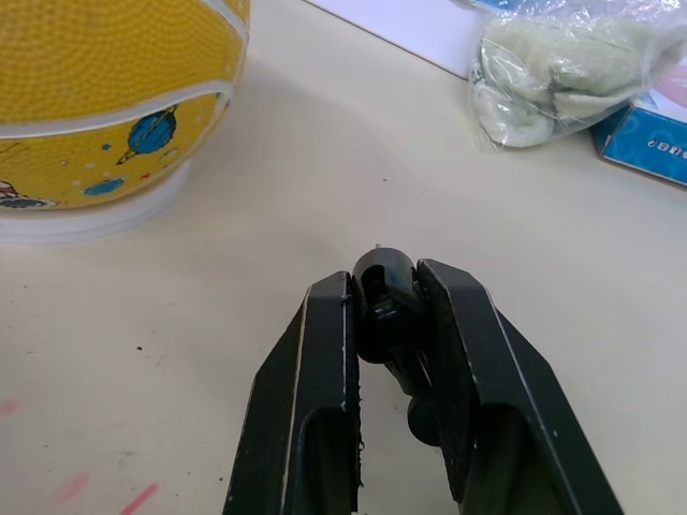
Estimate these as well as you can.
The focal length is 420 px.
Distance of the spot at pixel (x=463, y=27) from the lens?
0.376 meters.
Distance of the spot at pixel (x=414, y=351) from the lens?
0.086 meters.
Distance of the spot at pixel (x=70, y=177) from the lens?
0.130 meters.
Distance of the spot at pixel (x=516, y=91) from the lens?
0.325 meters.
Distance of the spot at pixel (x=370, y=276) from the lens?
0.094 meters.
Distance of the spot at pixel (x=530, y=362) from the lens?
0.065 meters.
